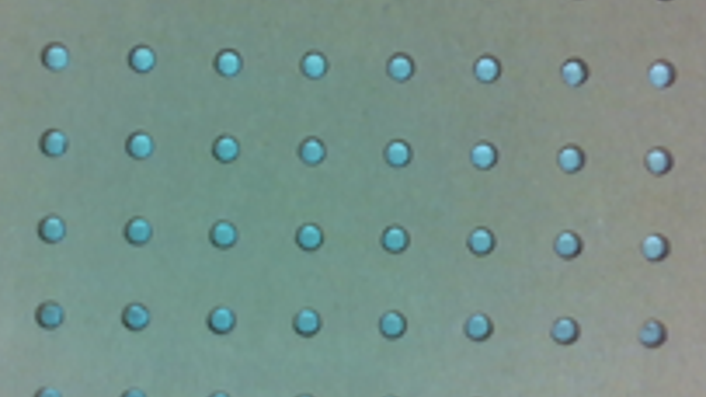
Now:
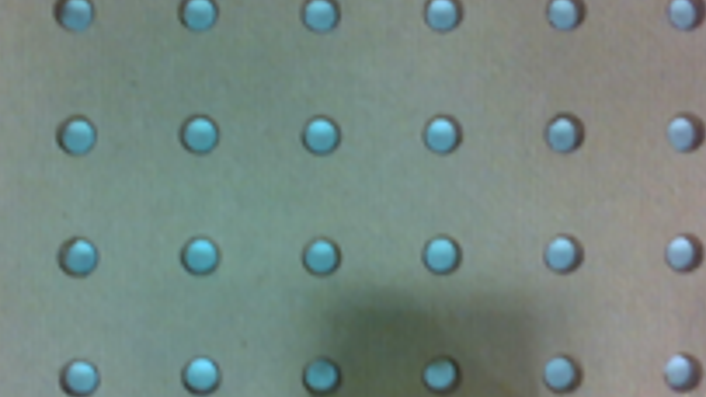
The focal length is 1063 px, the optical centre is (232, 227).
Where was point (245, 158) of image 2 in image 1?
out of view
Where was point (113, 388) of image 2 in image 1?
out of view
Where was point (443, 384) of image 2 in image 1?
out of view
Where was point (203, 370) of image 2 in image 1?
out of view
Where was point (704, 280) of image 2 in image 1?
out of view
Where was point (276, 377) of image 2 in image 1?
out of view
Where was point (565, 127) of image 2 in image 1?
out of view
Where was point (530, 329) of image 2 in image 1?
out of view
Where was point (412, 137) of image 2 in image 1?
out of view
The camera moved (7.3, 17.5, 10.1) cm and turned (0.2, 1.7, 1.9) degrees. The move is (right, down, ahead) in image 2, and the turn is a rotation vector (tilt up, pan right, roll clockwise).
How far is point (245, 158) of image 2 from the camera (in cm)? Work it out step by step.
In image 1: out of view, so can't triangulate
Depth ≈ 22.0 cm
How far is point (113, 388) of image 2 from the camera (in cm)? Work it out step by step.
In image 1: out of view, so can't triangulate
Depth ≈ 22.1 cm
